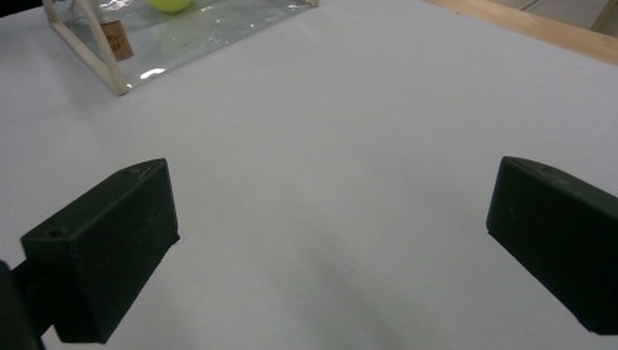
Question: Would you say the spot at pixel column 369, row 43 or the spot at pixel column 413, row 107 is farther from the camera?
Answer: The spot at pixel column 369, row 43

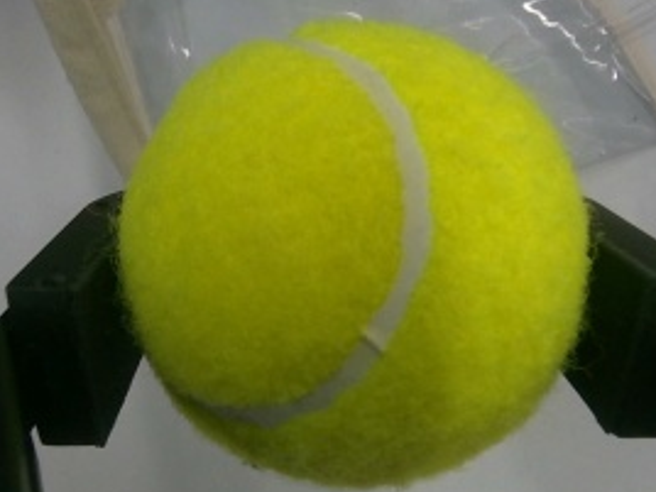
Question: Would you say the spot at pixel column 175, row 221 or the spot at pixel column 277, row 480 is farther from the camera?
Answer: The spot at pixel column 277, row 480

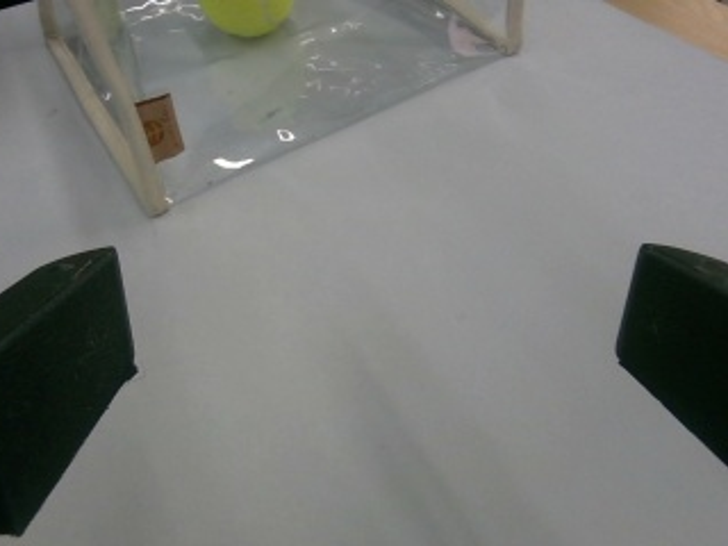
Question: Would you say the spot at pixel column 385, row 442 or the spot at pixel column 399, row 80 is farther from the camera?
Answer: The spot at pixel column 399, row 80

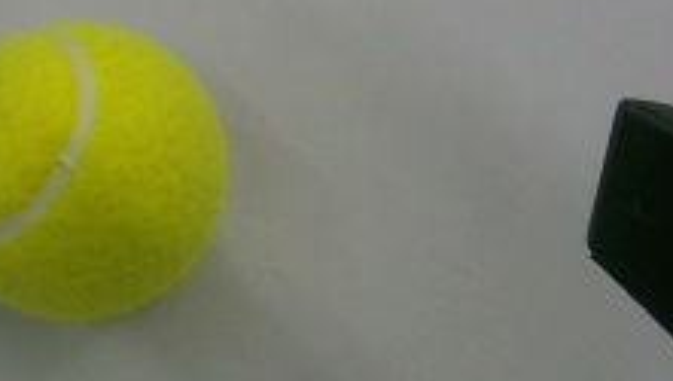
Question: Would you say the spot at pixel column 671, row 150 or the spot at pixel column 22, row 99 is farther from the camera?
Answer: The spot at pixel column 22, row 99

